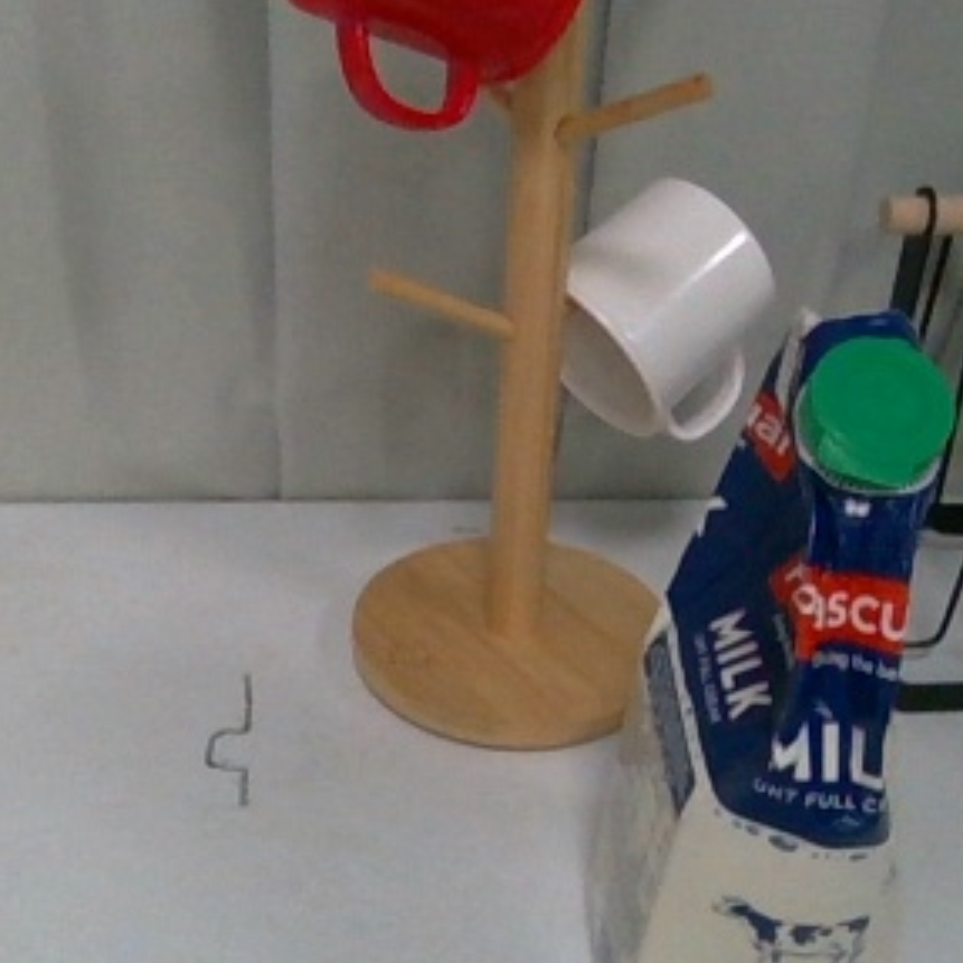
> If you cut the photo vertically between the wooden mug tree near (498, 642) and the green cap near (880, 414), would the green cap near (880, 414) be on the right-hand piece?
Yes.
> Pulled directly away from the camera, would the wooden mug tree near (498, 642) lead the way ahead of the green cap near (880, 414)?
Yes.
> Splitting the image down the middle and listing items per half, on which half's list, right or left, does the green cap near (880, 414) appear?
Right.
